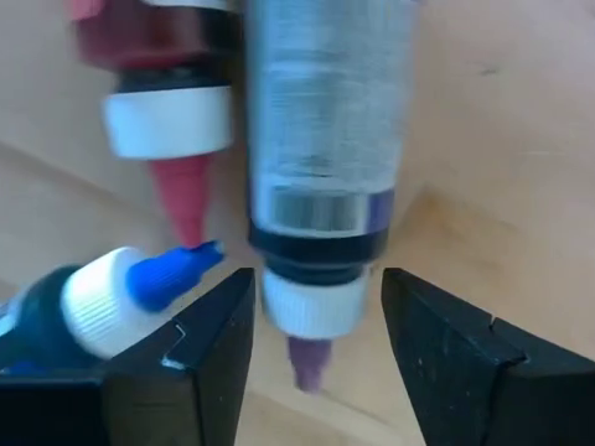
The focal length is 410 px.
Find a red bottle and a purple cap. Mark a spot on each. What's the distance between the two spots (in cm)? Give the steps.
Red bottle: pixel (160, 41), depth ≈ 7.9 cm
Purple cap: pixel (309, 352), depth ≈ 11.1 cm
Difference in the image plane ≈ 7.8 cm
Depth difference = 11.1 - 7.9 = 3.2 cm
Straight-line distance = √(difference in the image plane² + depth difference²) = √(7.8² + 3.2²) = 8.4 cm
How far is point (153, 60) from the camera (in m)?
0.082
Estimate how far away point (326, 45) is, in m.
0.074
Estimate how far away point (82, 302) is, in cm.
10.5
